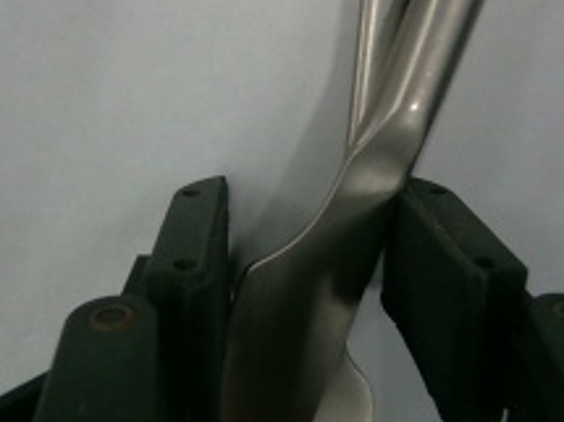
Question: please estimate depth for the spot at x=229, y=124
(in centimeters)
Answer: 10.6 centimeters

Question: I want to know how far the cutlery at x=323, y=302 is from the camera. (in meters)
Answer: 0.088 meters

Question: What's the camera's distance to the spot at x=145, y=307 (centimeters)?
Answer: 6.7 centimeters

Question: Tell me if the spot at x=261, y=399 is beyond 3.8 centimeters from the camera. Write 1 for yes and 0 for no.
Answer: 1

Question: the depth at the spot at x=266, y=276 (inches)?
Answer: 3.4 inches

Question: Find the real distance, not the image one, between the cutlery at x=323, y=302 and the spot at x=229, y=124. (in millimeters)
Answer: 39 millimeters

